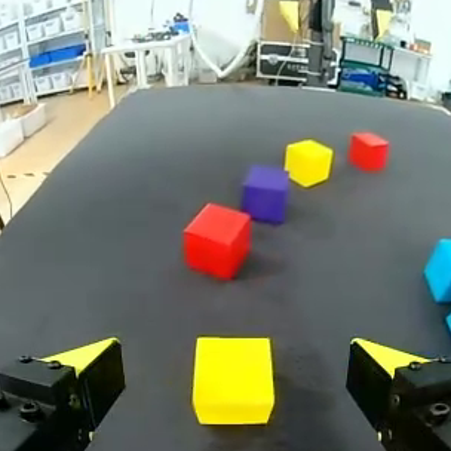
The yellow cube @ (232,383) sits 107 mm from the camera.
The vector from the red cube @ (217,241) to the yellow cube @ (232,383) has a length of 82 mm.
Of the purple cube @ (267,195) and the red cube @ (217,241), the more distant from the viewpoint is the purple cube.
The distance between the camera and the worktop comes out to 216 mm.
